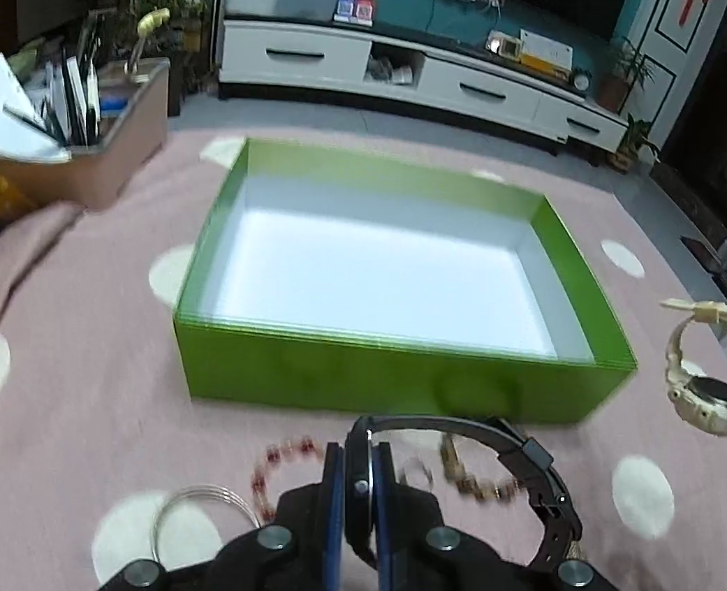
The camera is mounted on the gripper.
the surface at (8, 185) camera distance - 272 millimeters.
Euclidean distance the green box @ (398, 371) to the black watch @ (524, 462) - 98 millimeters.
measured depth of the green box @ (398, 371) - 219 millimeters.
